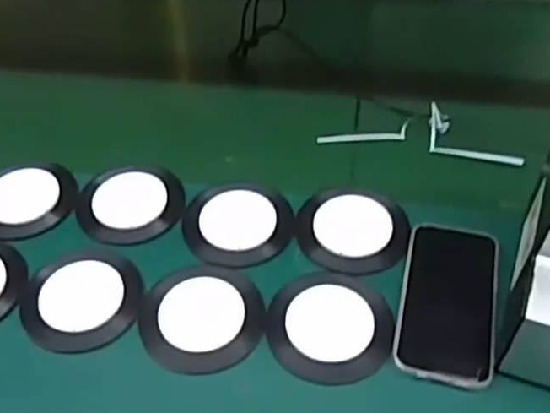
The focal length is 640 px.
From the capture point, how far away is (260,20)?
0.741 metres

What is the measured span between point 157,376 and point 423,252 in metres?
0.245

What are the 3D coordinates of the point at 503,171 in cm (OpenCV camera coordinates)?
(22.5, -3.4, 63.9)

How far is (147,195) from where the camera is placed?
1.983 ft

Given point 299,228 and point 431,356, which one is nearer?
point 431,356

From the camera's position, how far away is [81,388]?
48.1cm

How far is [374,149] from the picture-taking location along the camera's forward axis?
673 mm

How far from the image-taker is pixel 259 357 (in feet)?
1.622

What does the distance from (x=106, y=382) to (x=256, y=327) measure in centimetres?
12.4

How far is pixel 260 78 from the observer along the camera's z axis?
0.772m

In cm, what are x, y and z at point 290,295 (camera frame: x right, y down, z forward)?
(1.3, 7.3, 52.3)

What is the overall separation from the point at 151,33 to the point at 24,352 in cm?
75.2

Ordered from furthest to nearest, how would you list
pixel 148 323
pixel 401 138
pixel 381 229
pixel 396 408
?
pixel 401 138
pixel 381 229
pixel 148 323
pixel 396 408

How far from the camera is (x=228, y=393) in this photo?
0.479 meters

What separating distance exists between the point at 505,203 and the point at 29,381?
447 millimetres

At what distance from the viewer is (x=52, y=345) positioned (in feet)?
1.652

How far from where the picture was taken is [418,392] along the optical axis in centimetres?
46.8

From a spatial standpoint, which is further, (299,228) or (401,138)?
(401,138)

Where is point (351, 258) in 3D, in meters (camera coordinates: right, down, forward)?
(0.067, 0.046, 0.557)

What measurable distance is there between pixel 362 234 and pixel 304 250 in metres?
0.053

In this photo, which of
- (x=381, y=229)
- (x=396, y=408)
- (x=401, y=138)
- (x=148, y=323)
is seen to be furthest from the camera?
(x=401, y=138)

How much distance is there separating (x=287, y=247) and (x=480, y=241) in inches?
6.58

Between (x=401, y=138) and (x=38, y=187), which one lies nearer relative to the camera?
(x=38, y=187)
